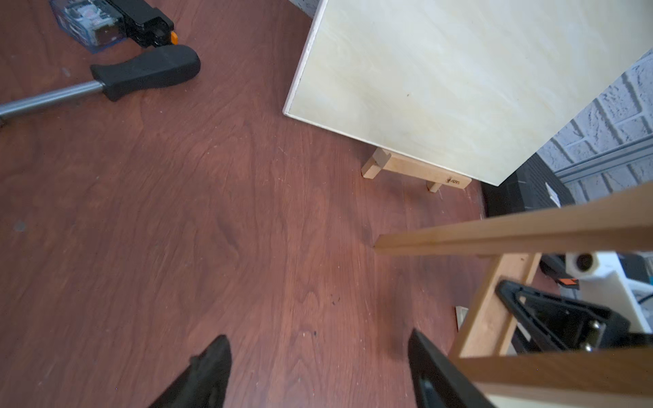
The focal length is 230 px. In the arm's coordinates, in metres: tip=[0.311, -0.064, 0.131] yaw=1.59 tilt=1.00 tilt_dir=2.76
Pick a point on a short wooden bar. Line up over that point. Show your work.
Short wooden bar: pixel (417, 169)
Where the gripper would land: (246, 327)
Error right in the image ≈ 0.194 m
Error up in the image ≈ 0.179 m
Image right, in the arm's axes = (cos(yaw), sin(yaw)) = (cos(1.59), sin(1.59)) = (-0.019, 1.000)
Image up, in the arm's axes = (-sin(yaw), cos(yaw)) = (-1.000, -0.019)
Move = error right · image right + error up · image up = 0.194 · (-0.019, 1.000) + 0.179 · (-1.000, -0.019) = (-0.183, 0.191) m
Goal = tip + move = (0.311, -0.064) + (-0.183, 0.191) = (0.128, 0.127) m
Length of the move = √((-0.183)² + 0.191²) = 0.265 m
Lined up to begin with (within 0.02 m)? 0.265 ≥ 0.02, so no
